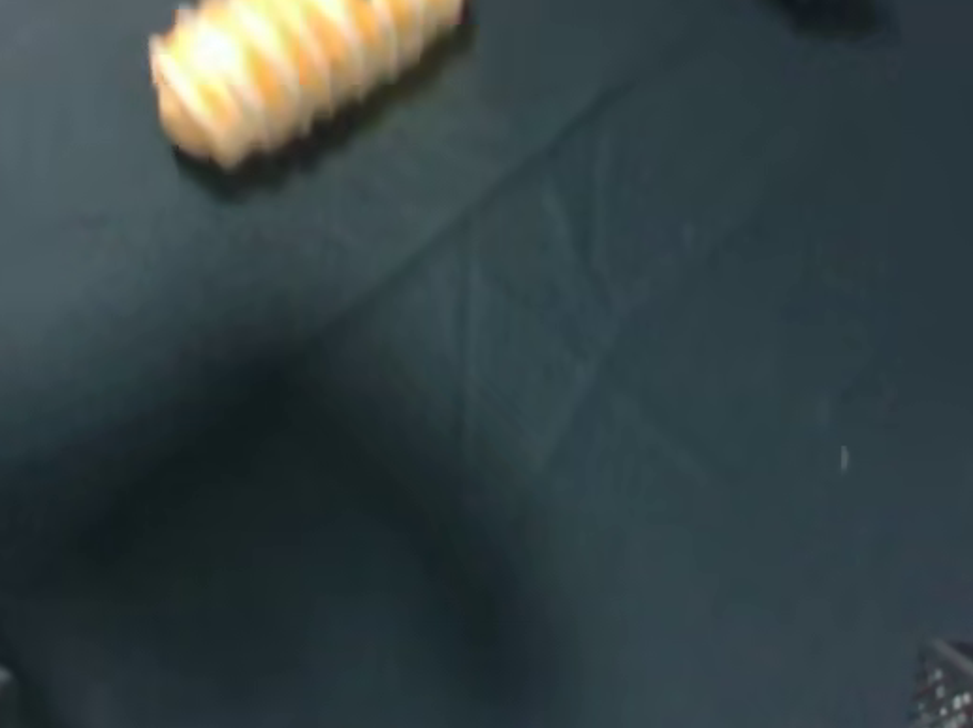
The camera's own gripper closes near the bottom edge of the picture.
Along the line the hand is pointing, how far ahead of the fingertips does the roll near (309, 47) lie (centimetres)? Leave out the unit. 37.8
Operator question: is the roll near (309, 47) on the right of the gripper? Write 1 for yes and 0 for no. 0
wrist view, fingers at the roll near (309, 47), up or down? up
